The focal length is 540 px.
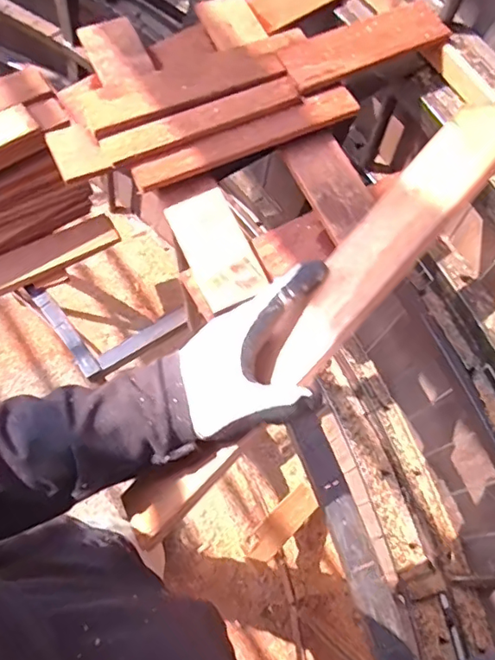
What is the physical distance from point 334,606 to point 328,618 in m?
0.027

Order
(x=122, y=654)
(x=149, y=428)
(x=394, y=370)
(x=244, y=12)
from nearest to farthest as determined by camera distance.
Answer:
(x=122, y=654) → (x=149, y=428) → (x=244, y=12) → (x=394, y=370)

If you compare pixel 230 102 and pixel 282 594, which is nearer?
pixel 230 102

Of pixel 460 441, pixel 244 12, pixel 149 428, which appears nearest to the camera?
pixel 149 428

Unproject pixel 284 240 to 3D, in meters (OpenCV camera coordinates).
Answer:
(0.040, -0.097, 0.584)

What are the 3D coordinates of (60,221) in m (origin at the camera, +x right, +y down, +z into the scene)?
(-0.338, -0.197, 0.979)

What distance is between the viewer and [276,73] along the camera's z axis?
0.615m

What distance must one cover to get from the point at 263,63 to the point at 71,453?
19.24 inches

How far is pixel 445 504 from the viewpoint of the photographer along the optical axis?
995mm

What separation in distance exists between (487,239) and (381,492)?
0.527 m

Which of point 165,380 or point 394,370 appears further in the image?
point 394,370

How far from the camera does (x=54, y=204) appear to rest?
3.157 feet

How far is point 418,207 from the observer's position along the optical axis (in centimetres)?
40.2

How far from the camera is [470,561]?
3.088 feet

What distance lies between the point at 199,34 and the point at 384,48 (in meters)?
0.233

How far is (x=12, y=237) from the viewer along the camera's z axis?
3.154ft

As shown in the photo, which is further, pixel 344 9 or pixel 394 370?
pixel 394 370

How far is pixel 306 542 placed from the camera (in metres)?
1.245

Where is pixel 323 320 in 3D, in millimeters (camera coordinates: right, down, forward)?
(57, -7, 402)

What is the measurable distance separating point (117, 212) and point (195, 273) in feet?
3.423

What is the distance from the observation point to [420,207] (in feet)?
1.317

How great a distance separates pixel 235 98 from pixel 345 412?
69.4cm

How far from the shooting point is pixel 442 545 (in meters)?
0.986
